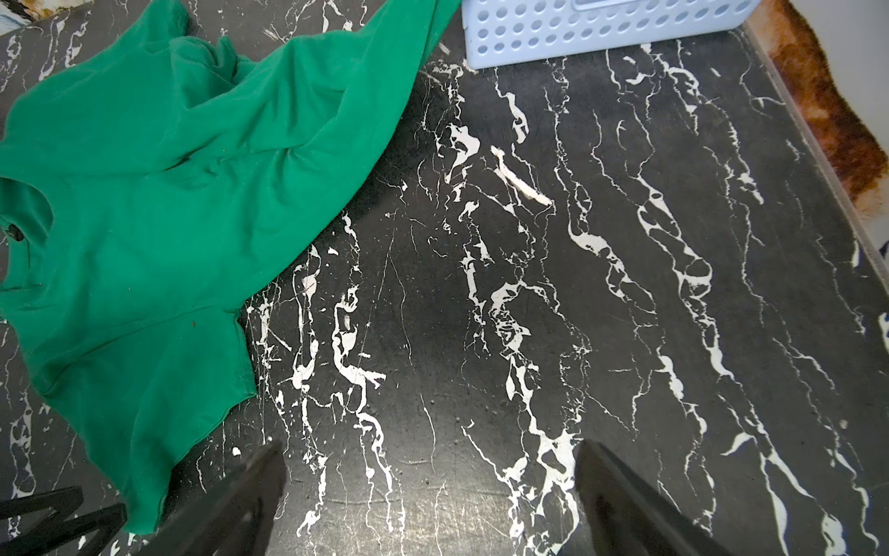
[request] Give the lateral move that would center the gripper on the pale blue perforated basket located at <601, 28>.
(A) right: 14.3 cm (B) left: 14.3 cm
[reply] (A) right: 14.3 cm
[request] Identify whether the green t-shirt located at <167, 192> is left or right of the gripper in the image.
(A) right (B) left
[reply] (B) left
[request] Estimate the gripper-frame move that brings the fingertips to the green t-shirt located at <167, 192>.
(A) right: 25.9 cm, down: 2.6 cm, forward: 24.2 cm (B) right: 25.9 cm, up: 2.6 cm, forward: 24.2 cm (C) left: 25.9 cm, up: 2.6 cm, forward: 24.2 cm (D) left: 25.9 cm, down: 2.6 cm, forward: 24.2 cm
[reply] (C) left: 25.9 cm, up: 2.6 cm, forward: 24.2 cm
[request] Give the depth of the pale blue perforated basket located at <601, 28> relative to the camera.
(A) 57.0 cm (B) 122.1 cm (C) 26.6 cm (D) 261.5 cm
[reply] (C) 26.6 cm
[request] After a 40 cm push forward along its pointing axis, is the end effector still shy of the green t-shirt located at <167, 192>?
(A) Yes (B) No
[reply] (B) No
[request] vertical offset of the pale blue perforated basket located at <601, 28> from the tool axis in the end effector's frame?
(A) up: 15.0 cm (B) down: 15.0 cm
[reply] (A) up: 15.0 cm
